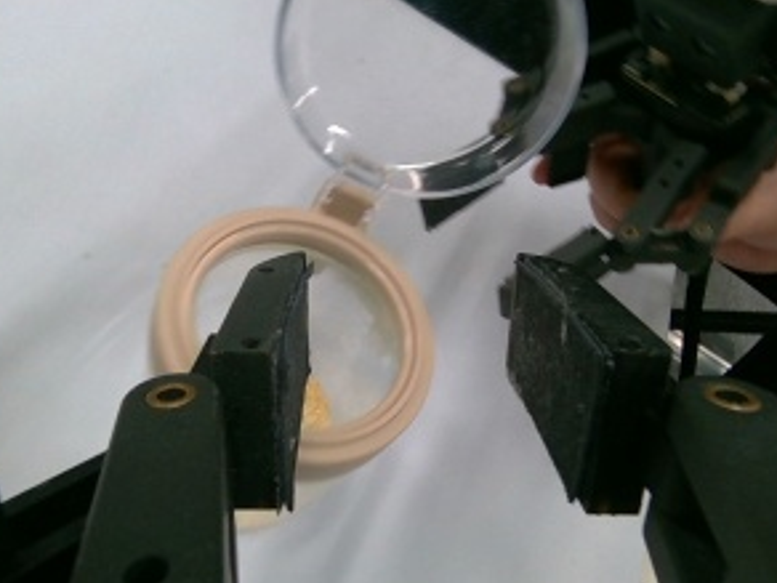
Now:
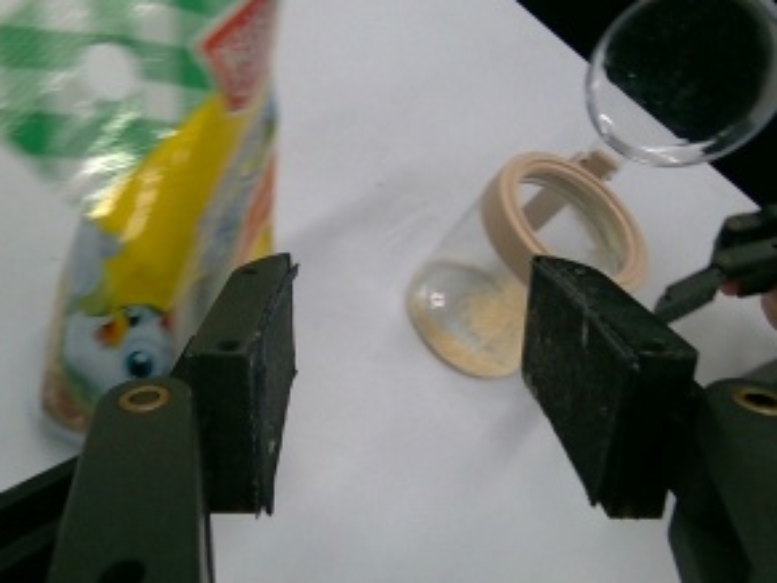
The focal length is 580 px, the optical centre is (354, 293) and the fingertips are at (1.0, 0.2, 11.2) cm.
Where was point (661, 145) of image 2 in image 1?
[421, 157]
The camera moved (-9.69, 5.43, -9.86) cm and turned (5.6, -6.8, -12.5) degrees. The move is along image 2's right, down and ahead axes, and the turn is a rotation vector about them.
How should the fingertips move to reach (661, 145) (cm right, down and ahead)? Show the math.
Match in image 1: (421, 157)
Lens distortion: small
Without the rotation = (421, 157) rotated by (-5.6, 6.8, 12.5) degrees = (512, 238)
Disparity in x = 512 − 661 = -149 px
Pixels from centre = 512 − 354 = 158 px
Depth = (focal length × move right − pixels from centre × move ahead) ÷ disparity = (580 × (-9.69) − 158 × (-9.86)) ÷ (-149) = (-5620.2 − (-1557.88)) ÷ (-149) = -4062.32 ÷ (-149) = 27.3 cm
Right of the camera = (x − centre x) × depth ÷ focal length = (661 − 354) × 27.3 ÷ 580 = 14.5 cm
Down from the camera = (y − centre y) × depth ÷ focal length = (145 − 293) × 27.3 ÷ 580 = -7.0 cm
From the fingertips = (right, down, depth) − fingertips = (14.5, -7.0, 27.3) − (1.0, 0.2, 11.2) = (13.5, -7.2, 16.1) cm
Would the fingertips close on that exact spot? no
